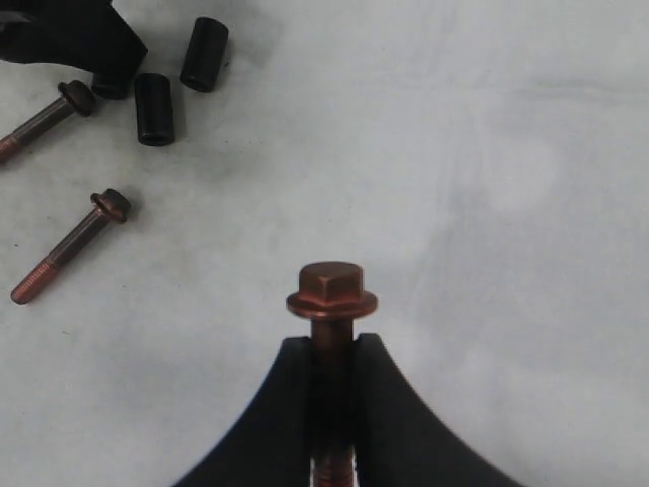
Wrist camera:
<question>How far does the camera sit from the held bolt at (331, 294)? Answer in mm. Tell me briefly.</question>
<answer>In this image, the depth of the held bolt at (331, 294) is roughly 100 millimeters.</answer>
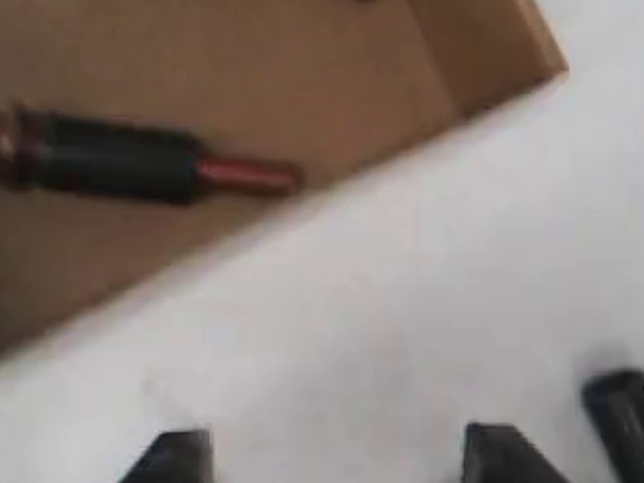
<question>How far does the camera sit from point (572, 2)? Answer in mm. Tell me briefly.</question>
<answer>In this image, the depth of point (572, 2) is roughly 269 millimeters.</answer>
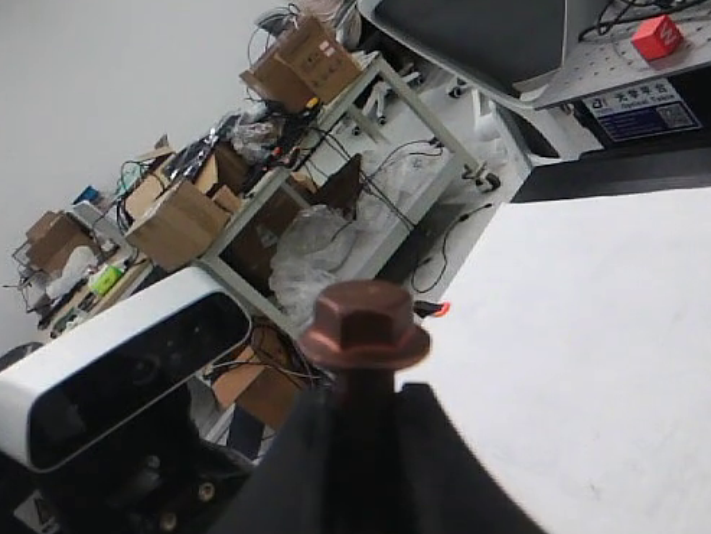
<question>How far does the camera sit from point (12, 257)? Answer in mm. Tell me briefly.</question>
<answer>In this image, the depth of point (12, 257) is roughly 3297 millimeters.</answer>
